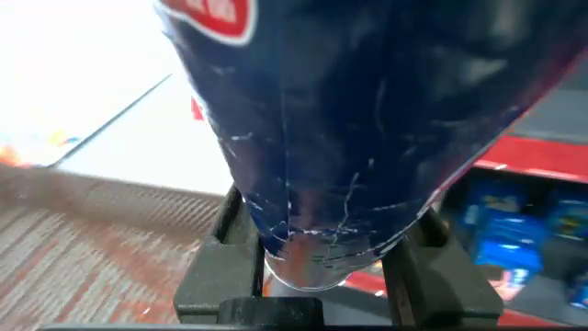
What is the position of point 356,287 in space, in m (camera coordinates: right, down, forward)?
(0.135, 0.265, 0.709)

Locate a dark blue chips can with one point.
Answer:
[349,119]

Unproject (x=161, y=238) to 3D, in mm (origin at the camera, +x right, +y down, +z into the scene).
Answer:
(-192, 94, 432)

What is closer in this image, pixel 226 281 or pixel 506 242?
pixel 226 281

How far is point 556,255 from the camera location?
707 millimetres

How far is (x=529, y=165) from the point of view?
0.38m

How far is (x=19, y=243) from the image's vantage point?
42.8cm

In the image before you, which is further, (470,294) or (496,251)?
(496,251)

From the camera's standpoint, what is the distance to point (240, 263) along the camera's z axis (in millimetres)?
78

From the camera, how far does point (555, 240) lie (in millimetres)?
732

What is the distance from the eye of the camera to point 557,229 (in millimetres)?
719

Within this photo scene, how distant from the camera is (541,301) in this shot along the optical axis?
63.6cm

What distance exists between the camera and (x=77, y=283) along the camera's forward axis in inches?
15.41

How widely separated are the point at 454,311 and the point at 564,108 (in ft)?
1.60

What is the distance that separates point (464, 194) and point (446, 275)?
75.3cm

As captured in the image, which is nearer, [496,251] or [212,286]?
[212,286]

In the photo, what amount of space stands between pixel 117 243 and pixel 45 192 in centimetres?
15.2
